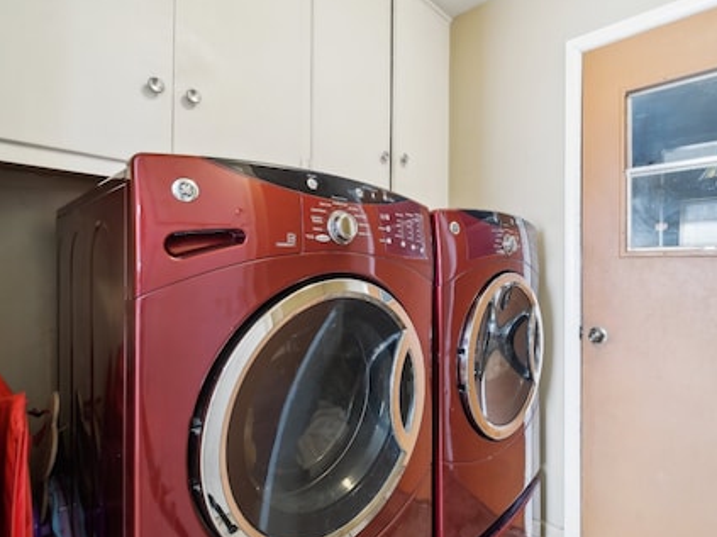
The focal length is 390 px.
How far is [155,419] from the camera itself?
620 millimetres

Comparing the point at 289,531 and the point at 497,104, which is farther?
the point at 497,104

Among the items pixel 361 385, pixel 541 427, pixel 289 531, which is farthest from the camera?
pixel 541 427

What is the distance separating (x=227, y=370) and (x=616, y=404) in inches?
57.1

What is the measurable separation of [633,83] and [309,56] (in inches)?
46.7

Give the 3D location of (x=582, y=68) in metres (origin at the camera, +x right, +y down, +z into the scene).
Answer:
(0.92, -0.81, 1.50)

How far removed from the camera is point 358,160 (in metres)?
1.50

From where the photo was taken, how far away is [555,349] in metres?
1.56

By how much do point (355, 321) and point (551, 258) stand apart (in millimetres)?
1121

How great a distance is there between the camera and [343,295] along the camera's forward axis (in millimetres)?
775

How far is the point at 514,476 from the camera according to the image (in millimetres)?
1294

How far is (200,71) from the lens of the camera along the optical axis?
1.13 meters

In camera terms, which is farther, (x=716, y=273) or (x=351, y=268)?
(x=716, y=273)

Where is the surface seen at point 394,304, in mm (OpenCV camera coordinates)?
(87, 80, 869)

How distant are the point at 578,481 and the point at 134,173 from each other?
180 cm

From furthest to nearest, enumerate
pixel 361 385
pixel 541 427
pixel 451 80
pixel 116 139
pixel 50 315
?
pixel 451 80 > pixel 541 427 > pixel 50 315 > pixel 116 139 > pixel 361 385

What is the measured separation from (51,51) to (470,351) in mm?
1213

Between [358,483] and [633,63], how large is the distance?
1681 millimetres

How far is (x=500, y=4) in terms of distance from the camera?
1.75m

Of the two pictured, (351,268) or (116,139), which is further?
(116,139)

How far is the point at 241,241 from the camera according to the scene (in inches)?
26.6

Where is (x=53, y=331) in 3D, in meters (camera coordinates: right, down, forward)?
(-0.85, 0.18, 1.25)

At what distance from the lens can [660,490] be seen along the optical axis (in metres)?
1.29
